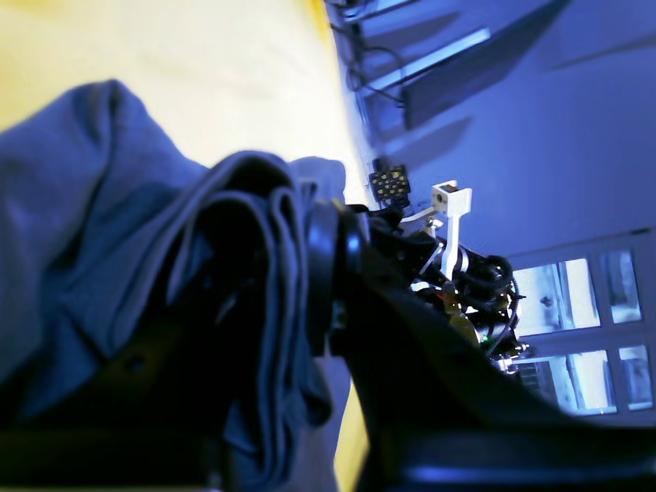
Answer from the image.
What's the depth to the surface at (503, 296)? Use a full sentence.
The surface at (503, 296) appears at a camera distance of 46.6 cm.

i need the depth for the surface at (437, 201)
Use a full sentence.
The distance from the camera to the surface at (437, 201) is 45.5 cm.

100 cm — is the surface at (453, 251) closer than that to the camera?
Yep

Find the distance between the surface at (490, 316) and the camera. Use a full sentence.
Looking through the camera, the surface at (490, 316) is about 46.0 cm away.

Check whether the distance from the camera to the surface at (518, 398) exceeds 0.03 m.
Yep

